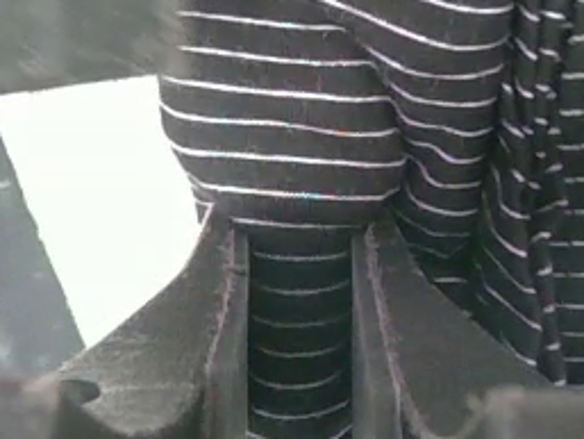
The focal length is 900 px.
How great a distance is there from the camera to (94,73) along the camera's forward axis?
9.1 centimetres

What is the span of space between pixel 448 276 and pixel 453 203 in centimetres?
1.3

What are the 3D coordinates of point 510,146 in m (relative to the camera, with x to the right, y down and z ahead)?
(0.030, -0.010, 0.123)

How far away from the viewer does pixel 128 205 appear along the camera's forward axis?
0.768 feet

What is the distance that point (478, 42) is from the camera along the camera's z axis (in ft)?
0.369

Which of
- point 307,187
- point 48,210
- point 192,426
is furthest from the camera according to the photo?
point 48,210

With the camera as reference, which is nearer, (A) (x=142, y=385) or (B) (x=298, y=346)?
(A) (x=142, y=385)

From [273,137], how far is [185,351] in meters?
0.042

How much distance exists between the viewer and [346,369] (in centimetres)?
14.0

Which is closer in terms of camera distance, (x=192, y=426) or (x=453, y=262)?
(x=192, y=426)

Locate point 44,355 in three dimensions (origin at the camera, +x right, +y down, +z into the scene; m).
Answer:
(-0.078, 0.042, 0.290)

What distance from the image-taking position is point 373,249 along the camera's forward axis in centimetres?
12.1

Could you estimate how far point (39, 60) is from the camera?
89mm

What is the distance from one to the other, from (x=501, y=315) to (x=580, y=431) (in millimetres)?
101

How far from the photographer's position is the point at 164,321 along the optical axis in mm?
97

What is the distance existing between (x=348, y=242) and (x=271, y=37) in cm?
3.1

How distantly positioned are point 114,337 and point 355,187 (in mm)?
44

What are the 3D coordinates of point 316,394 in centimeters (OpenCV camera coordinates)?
(0.4, 2.6, 14.1)

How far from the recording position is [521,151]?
4.81 inches

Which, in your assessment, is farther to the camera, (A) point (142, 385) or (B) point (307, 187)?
(B) point (307, 187)

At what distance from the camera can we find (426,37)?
0.368 feet

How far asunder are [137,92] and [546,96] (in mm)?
126

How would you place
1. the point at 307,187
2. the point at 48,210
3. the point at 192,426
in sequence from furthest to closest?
1. the point at 48,210
2. the point at 307,187
3. the point at 192,426
